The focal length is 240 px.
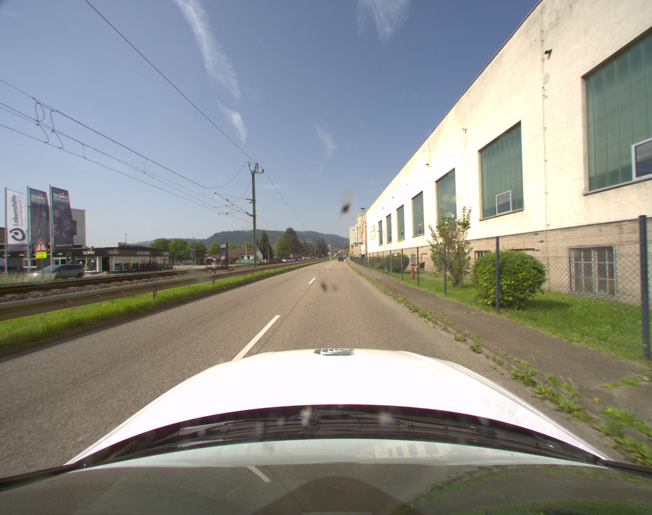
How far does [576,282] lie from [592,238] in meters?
1.68

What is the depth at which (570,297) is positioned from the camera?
7.52m

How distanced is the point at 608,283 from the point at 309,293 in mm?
10124

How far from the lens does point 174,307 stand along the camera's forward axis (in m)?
7.65

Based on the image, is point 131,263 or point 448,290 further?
point 131,263

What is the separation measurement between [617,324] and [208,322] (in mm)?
8484

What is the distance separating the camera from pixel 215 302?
8452mm

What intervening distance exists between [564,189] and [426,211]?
1266cm

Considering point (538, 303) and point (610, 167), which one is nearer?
point (538, 303)

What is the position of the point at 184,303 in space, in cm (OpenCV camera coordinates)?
(-496, 159, 830)

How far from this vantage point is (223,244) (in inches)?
2276

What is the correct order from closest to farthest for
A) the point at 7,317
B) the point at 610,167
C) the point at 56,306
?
1. the point at 7,317
2. the point at 56,306
3. the point at 610,167

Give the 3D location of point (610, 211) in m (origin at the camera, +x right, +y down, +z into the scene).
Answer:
(8.64, -1.36, 7.52)

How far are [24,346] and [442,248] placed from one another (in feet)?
35.9

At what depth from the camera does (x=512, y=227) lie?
1152cm

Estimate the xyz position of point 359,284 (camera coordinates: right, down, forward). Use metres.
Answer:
(1.67, 1.58, 13.94)

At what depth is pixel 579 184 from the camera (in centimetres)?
842

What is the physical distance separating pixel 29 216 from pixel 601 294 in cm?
4102

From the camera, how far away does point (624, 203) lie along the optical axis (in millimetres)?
7149

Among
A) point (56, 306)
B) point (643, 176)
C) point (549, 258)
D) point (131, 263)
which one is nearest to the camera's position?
point (56, 306)

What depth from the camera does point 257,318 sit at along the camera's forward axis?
6.14m

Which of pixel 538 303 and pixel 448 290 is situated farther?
pixel 448 290

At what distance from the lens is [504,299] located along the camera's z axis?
239 inches
